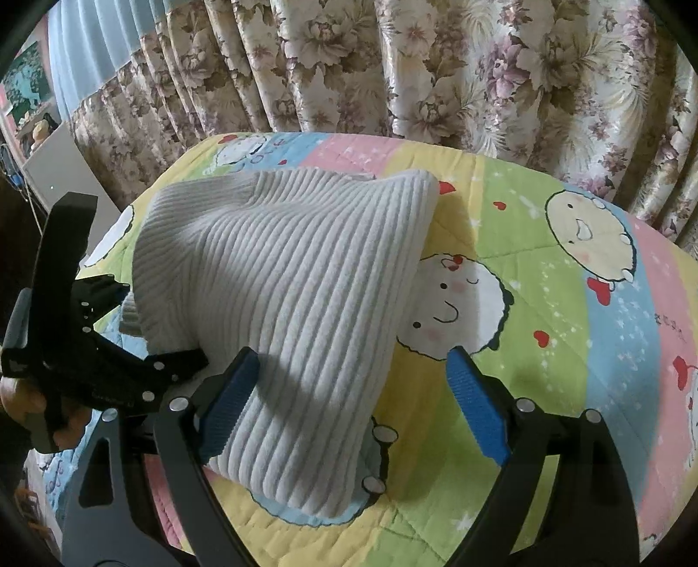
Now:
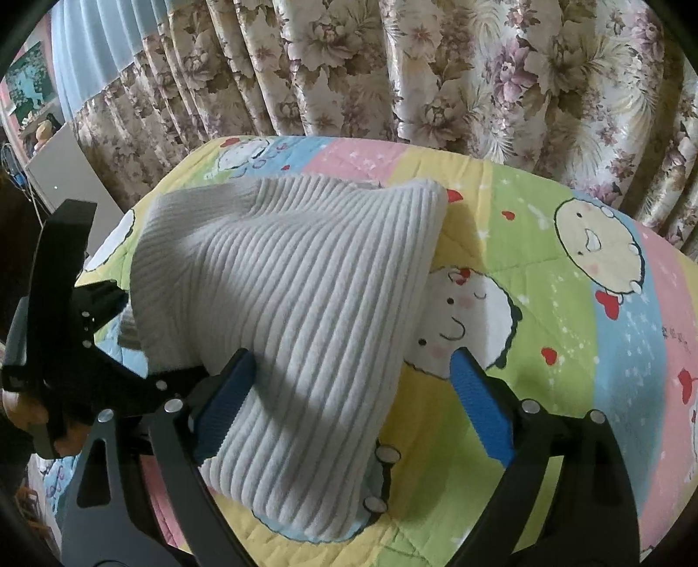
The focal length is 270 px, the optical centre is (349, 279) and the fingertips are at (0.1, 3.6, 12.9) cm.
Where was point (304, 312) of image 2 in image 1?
[300, 290]
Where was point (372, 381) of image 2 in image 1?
[364, 355]
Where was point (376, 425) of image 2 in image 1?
[369, 400]
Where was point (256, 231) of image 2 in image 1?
[254, 218]
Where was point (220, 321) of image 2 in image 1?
[219, 303]
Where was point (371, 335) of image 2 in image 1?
[362, 312]
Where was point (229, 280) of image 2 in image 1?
[228, 264]
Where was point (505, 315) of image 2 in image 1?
[497, 300]
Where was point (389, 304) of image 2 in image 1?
[380, 284]
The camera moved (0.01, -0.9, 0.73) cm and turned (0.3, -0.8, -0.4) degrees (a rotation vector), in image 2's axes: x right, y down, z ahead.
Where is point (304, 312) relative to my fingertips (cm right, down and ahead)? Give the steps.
In image 1: (300, 290)
Lens distortion: small
Without the rotation = (300, 290) rotated by (-0.3, 0.8, 0.4) degrees = (304, 291)
Disparity in y = 291 - 312 = -21 px
Pixels from centre = 291 - 279 = 12 px
Depth = (focal length · move down - pixels from centre · move ahead) / disparity = (270 · (-0.9) - 12 · 0.73) / (-21) = (-243 - 8.76) / (-21) = -251.76 / (-21) = 12.0 cm
Right of the camera = (x - centre x) · depth / focal length = (304 - 349) · 12.0 / 270 = -2.0 cm
Down from the camera = (y - centre y) · depth / focal length = (312 - 279) · 12.0 / 270 = 1.5 cm
From the fingertips = (right, down, depth) - fingertips = (-2.0, 1.5, 12.0) - (0.1, 3.6, 12.9) = (-2.1, -2.1, -0.9) cm
Would closing now pinch that exact spot? no
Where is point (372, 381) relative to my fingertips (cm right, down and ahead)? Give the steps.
In image 1: (364, 355)
Lens distortion: too large to triangulate
Depth ≈ 11.5 cm
Right of the camera ≈ 1.0 cm
Down from the camera ≈ 4.6 cm
From the fingertips = (right, down, depth) - fingertips = (1.0, 4.6, 11.5) - (0.1, 3.6, 12.9) = (0.9, 1.0, -1.4) cm
Would closing now pinch that exact spot? yes
